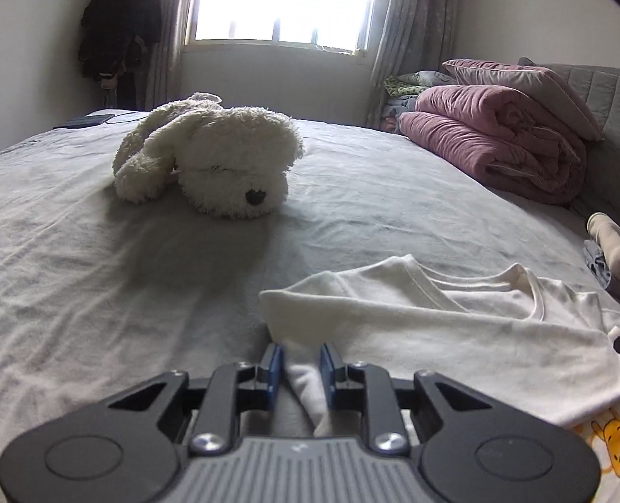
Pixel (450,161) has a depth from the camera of 86 cm.
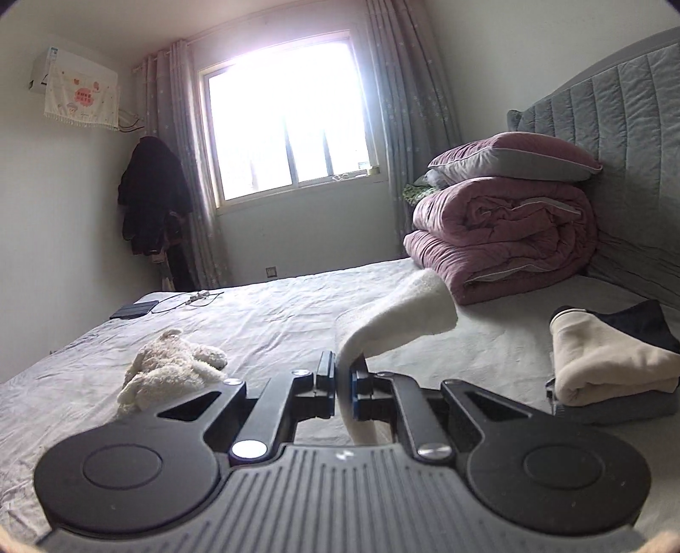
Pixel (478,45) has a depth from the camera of 137 cm.
